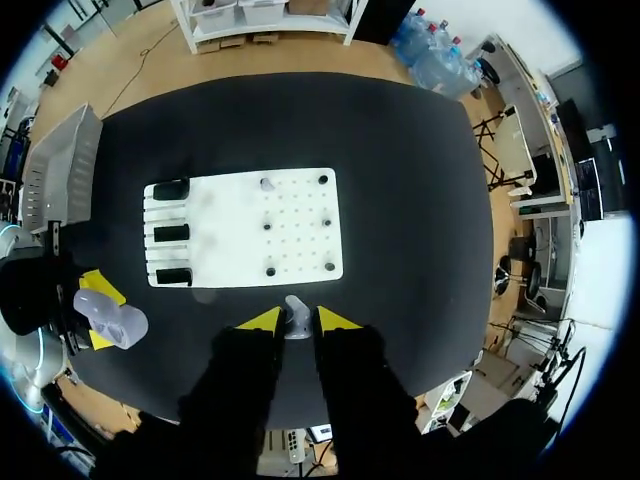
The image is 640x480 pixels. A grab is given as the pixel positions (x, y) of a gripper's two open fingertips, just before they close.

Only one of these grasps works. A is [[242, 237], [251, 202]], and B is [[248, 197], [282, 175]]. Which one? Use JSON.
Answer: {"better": "B", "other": "misses"}

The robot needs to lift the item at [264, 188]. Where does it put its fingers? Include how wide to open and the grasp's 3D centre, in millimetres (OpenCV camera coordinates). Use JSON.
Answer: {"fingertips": [[257, 198], [277, 181]], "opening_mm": 34, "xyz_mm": [-52, -58, 273]}

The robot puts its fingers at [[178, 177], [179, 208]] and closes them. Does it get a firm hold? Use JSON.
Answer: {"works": true}

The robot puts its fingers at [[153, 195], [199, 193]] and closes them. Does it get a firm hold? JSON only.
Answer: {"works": true}

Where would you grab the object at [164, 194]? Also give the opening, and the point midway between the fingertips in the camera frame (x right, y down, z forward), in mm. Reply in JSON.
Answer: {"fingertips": [[175, 209], [176, 177]], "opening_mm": 48, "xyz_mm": [-188, -58, 258]}

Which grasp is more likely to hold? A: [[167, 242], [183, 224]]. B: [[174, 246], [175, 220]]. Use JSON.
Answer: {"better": "B", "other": "too_narrow"}

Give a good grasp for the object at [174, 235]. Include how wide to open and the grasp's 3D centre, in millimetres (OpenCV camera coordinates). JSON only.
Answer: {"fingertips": [[176, 218], [178, 248]], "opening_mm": 42, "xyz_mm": [-182, 1, 257]}

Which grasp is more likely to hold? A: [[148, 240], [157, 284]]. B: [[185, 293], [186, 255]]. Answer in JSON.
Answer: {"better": "B", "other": "misses"}

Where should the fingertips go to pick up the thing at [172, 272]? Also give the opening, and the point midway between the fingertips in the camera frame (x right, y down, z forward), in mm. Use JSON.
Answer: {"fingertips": [[177, 260], [181, 289]], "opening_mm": 41, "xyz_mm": [-179, 59, 256]}

